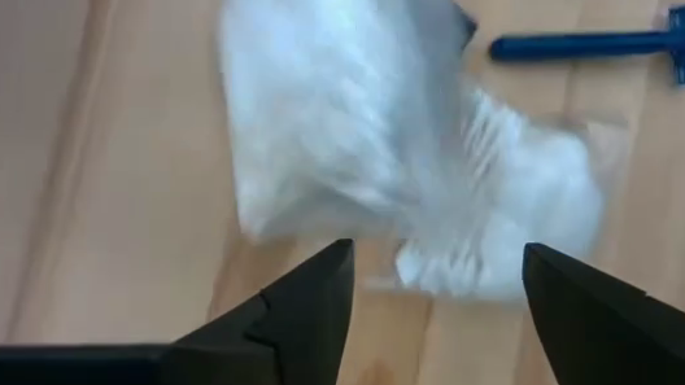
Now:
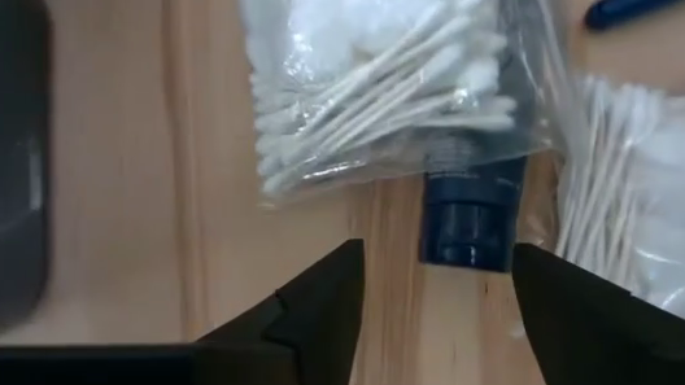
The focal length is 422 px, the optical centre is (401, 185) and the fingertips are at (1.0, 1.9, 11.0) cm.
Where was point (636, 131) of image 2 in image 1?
[502, 139]
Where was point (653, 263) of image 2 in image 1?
[491, 242]
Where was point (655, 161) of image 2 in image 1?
[510, 165]
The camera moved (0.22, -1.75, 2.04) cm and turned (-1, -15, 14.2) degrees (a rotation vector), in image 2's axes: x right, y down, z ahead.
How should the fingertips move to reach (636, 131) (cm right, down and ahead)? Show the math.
Match in image 1: (502, 139)
Lens distortion: small
Corrected for the turn = (502, 139) rotated by (1, 15, -14.2) degrees = (611, 86)
Parallax in y = 86 - 131 = -45 px
Pixels from centre = 86 - 185 = -99 px
Depth = (focal length * move down - pixels from centre * move ahead) / parallax = (422 * (-1.75) - (-99) * 2.04) / (-45) = (-738.5 - (-201.96)) / (-45) = -536.54 / (-45) = 11.9 cm
Right of the camera = (x - centre x) * depth / focal length = (636 - 401) * 11.9 / 422 = 6.6 cm
Down from the camera = (y - centre y) * depth / focal length = (131 - 185) * 11.9 / 422 = -1.5 cm
From the fingertips = (right, down, depth) - fingertips = (6.6, -1.5, 11.9) - (1.0, 1.9, 11.0) = (5.6, -3.4, 0.9) cm
Is that point where the fingertips would close? no
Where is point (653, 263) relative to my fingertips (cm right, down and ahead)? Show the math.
Match in image 1: (491, 242)
Lens distortion: small
Corrected for the turn = (491, 242) rotated by (1, 15, -14.2) degrees = (627, 199)
Parallax in y = 199 - 263 = -64 px
Pixels from centre = 199 - 185 = 14 px
Depth = (focal length * move down - pixels from centre * move ahead) / parallax = (422 * (-1.75) - 14 * 2.04) / (-64) = (-738.5 - 28.56) / (-64) = -767.06 / (-64) = 12.0 cm
Right of the camera = (x - centre x) * depth / focal length = (653 - 401) * 12.0 / 422 = 7.2 cm
Down from the camera = (y - centre y) * depth / focal length = (263 - 185) * 12.0 / 422 = 2.2 cm
From the fingertips = (right, down, depth) - fingertips = (7.2, 2.2, 12.0) - (1.0, 1.9, 11.0) = (6.2, 0.3, 1.0) cm
Is that point where the fingertips would close? no
